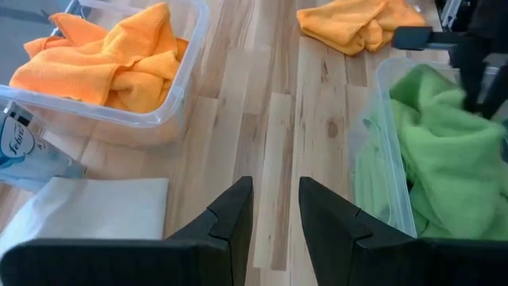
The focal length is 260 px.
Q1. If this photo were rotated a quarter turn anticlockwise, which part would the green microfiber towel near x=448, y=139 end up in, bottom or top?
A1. top

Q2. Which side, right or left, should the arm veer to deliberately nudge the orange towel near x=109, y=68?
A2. left

